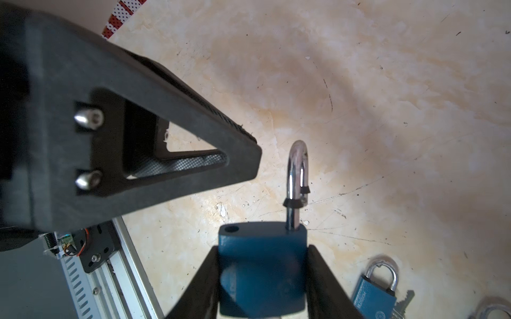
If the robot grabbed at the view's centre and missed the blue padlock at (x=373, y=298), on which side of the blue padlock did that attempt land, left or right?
left

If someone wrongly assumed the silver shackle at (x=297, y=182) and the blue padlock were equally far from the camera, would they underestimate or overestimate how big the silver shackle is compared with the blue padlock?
overestimate

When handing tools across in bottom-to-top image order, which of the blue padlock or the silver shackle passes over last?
the silver shackle

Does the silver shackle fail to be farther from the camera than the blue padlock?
yes

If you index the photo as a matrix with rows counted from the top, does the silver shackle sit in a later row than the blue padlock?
no

